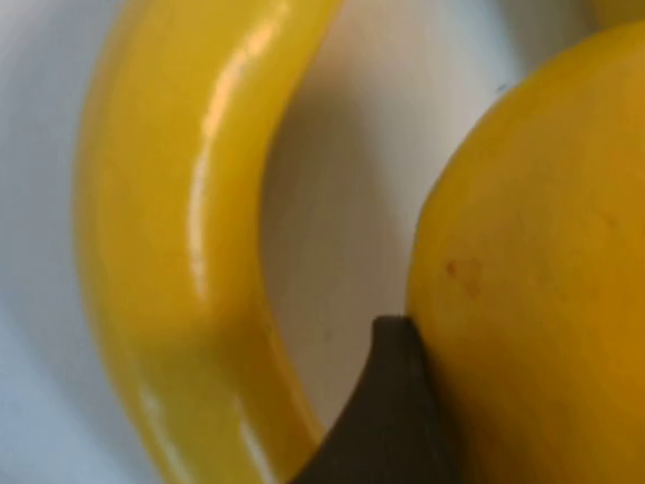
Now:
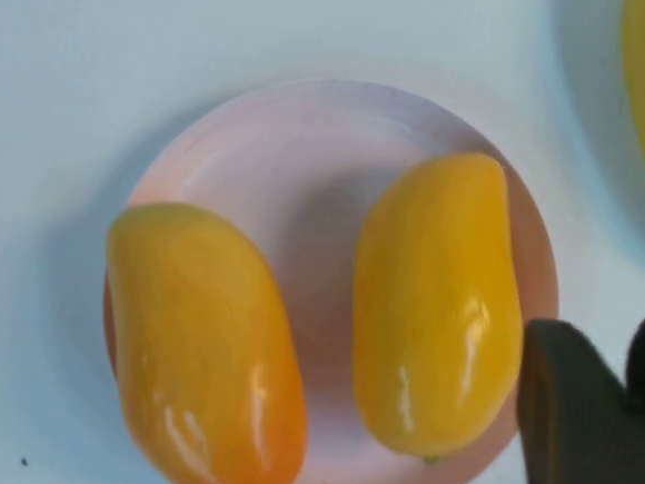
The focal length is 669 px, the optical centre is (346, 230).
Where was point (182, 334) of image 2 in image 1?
out of view
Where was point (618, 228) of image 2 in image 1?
out of view
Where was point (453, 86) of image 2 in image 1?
out of view
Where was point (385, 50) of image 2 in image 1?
out of view
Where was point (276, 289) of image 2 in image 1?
out of view
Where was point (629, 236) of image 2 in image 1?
out of view
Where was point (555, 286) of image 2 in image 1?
out of view
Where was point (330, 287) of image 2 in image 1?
out of view
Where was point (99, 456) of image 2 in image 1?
out of view
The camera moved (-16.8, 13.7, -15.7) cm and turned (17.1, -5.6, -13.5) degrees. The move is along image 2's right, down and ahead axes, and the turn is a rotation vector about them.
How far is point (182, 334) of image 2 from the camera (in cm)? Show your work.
Same point in image 1: out of view, so can't triangulate
Depth by eye: about 23.7 cm
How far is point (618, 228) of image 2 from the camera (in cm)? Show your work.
Same point in image 1: out of view, so can't triangulate
Depth by eye: about 29.6 cm
